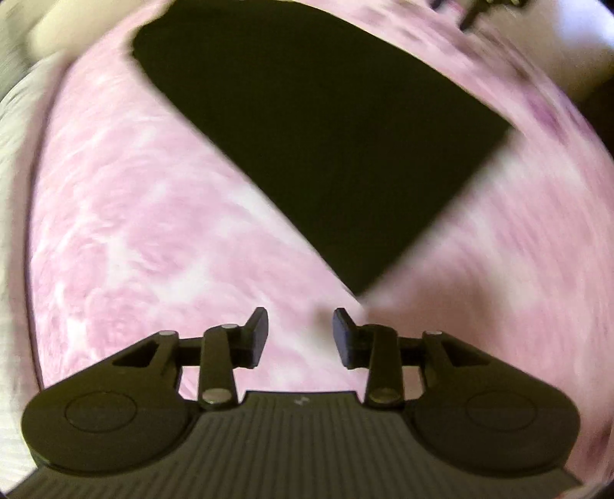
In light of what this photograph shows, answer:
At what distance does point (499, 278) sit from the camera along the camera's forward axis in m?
0.200

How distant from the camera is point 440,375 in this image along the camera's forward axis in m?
0.066

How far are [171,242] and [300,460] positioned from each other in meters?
0.300

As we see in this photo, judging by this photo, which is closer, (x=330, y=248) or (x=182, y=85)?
(x=330, y=248)

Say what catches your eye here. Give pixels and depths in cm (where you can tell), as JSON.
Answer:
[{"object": "pink mottled blanket", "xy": [127, 230], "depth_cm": 32.3}, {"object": "white sheet", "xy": [15, 172]}, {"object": "black garment", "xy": [318, 141], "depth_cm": 27.1}]

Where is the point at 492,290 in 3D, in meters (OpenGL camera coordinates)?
(0.155, -0.035, -0.200)

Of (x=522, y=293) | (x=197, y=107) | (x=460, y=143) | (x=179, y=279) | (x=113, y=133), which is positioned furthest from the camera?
(x=113, y=133)

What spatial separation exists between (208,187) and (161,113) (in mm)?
197

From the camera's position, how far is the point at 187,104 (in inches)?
13.93

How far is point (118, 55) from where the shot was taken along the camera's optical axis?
522mm

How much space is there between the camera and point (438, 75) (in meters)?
0.263

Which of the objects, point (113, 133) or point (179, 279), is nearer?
point (179, 279)

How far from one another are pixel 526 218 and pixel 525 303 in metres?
0.076

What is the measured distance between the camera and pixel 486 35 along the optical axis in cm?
25.9

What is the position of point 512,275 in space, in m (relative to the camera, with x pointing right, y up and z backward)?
(0.176, -0.023, -0.197)

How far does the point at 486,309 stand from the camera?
19.8 cm

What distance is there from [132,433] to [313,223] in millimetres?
224

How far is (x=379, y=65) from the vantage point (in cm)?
28.5
